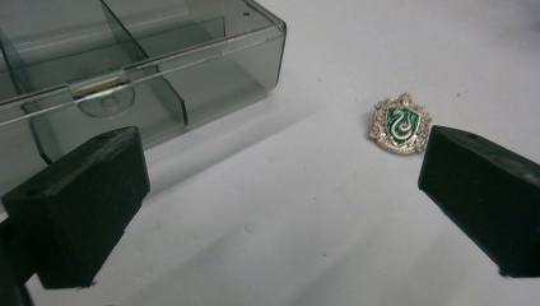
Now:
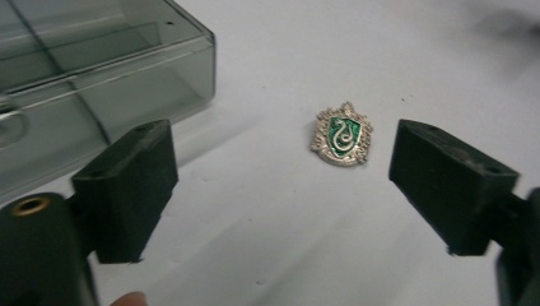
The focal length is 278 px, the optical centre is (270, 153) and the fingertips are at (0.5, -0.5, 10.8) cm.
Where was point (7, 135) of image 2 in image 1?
[118, 106]
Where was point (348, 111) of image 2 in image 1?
[406, 102]
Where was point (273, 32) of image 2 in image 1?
[328, 28]
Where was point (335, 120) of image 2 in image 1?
[393, 110]
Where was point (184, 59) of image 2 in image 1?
[248, 49]
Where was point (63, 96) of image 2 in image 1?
[138, 81]
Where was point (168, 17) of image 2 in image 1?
[240, 10]
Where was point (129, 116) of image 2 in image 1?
[197, 102]
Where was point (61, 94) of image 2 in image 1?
[137, 80]
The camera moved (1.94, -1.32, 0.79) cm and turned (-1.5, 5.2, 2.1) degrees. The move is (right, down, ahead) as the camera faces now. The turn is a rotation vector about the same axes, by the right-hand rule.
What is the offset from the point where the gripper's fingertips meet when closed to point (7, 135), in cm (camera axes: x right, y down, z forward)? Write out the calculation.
In image 1: (118, 106)
Lens distortion: small
With the camera's turn undone = (118, 106) rotated by (1.5, -5.2, -2.1) degrees = (81, 102)
Shift in x = 81 − 7 = 74 px
Pixels from centre = 81 − 270 = -189 px
Depth = (focal length × move right − pixels from centre × move ahead) / shift = (278 × 1.94 − (-189) × 0.79) / 74 = (539.32 − (-149.31)) / 74 = 688.63 / 74 = 9.3 cm
Right of the camera = (x − centre x) × depth / focal length = (7 − 270) × 9.3 / 278 = -8.8 cm
Down from the camera = (y − centre y) × depth / focal length = (135 − 153) × 9.3 / 278 = -0.6 cm
Offset = (right, down, depth) − fingertips = (-8.8, -0.6, 9.3) − (0.5, -0.5, 10.8) = (-9.3, -0.1, -1.5) cm
Would the fingertips close on that exact spot? no
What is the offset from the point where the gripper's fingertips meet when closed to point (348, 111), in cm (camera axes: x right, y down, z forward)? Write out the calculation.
In image 1: (406, 102)
Lens distortion: small
With the camera's turn undone = (406, 102) rotated by (1.5, -5.2, -2.1) degrees = (375, 92)
Shift in x = 375 − 348 = 27 px
Pixels from centre = 375 − 270 = 105 px
Depth = (focal length × move right − pixels from centre × move ahead) / shift = (278 × 1.94 − 105 × 0.79) / 27 = (539.32 − 82.95) / 27 = 456.37 / 27 = 16.9 cm
Right of the camera = (x − centre x) × depth / focal length = (348 − 270) × 16.9 / 278 = 4.7 cm
Down from the camera = (y − centre y) × depth / focal length = (111 − 153) × 16.9 / 278 = -2.6 cm
Offset = (right, down, depth) − fingertips = (4.7, -2.6, 16.9) − (0.5, -0.5, 10.8) = (4.2, -2.1, 6.1) cm
Would the fingertips close on that exact spot? no
